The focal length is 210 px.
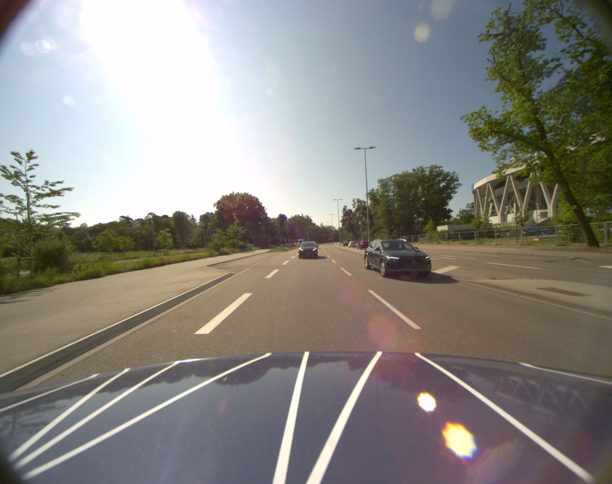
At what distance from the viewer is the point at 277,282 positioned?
9138mm

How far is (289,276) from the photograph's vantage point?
10.7 m

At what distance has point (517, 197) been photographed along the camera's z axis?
69.9 meters

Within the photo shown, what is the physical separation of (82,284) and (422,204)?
8235cm

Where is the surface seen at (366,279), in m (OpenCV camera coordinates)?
(2.55, 1.51, 9.32)

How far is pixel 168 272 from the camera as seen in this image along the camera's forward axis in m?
13.7

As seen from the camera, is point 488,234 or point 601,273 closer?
point 601,273

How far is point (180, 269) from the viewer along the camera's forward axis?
577 inches

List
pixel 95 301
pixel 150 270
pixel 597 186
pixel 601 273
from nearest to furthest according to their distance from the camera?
pixel 95 301, pixel 601 273, pixel 150 270, pixel 597 186

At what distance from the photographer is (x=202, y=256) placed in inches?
992

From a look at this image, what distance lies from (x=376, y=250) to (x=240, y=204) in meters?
65.5

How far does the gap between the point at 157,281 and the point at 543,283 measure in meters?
15.7

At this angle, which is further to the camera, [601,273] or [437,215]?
[437,215]

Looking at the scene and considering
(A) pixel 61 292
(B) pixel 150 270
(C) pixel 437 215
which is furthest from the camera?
(C) pixel 437 215

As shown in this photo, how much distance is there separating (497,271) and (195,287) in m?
13.8

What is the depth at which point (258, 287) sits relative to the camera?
27.1ft

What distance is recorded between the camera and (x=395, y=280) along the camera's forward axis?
891 cm

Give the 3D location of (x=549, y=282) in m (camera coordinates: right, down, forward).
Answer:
(8.99, 1.39, 7.97)

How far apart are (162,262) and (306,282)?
1478 centimetres

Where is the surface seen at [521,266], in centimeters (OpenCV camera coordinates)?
(1215, 127, 1217)

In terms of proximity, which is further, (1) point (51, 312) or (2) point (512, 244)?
(2) point (512, 244)

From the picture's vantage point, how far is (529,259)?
15.4 m

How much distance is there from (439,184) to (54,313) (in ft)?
301
